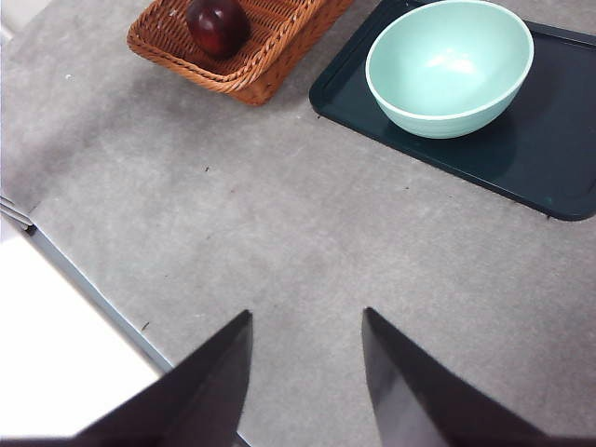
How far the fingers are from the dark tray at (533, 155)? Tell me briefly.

My estimate: 10.9 in.

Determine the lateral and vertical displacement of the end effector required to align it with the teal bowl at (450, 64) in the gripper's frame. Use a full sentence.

It's 5.1 in to the right and 2.6 in up in the gripper's frame.

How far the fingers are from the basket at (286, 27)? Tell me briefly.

My estimate: 13.0 in.

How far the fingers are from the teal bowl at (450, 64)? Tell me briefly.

My estimate: 13.1 in.

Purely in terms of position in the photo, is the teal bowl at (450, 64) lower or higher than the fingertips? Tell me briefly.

The teal bowl at (450, 64) is higher in the photo.

